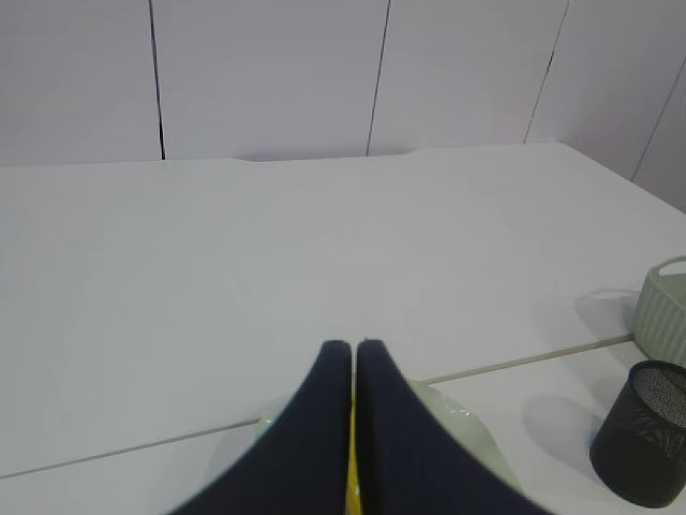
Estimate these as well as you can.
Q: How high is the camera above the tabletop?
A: The camera is at 42.9 centimeters.
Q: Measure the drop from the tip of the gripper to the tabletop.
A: The tips are 33.8 centimeters up.
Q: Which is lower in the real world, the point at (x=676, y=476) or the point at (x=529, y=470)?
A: It's the point at (x=529, y=470).
